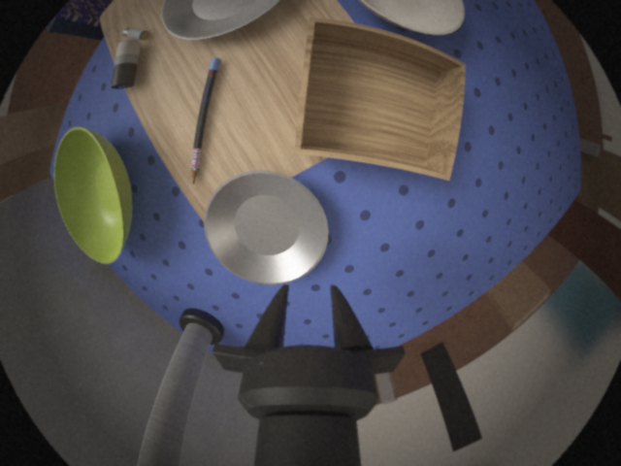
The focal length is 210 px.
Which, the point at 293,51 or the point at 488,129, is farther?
the point at 488,129

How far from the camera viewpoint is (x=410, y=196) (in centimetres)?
23.0

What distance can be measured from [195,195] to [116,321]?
1.088 feet

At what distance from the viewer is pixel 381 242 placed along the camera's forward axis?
0.847ft

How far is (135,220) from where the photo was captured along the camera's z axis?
238mm

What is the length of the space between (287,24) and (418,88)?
15.6 centimetres

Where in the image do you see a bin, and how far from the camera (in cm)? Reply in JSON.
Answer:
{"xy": [378, 99], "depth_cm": 17.6}

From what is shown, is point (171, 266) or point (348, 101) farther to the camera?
point (171, 266)

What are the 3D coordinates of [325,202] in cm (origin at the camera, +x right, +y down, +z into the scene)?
(1.7, -3.5, 23.3)

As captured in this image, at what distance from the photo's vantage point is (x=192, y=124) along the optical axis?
185 millimetres

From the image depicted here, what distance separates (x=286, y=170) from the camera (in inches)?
8.45

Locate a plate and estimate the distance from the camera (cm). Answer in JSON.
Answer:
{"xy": [266, 227], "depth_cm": 24.1}

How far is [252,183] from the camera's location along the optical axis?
20.5 centimetres

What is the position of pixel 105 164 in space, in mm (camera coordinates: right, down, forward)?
(-305, -102, 190)

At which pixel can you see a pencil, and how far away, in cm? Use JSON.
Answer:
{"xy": [203, 116], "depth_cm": 17.4}

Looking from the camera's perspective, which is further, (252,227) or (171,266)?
(171,266)

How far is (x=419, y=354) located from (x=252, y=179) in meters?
2.72

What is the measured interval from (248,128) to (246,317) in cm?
28.9

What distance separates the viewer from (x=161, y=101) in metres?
0.17

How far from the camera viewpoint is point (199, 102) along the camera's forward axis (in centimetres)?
17.4

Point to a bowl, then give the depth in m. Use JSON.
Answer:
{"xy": [93, 193], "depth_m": 0.205}
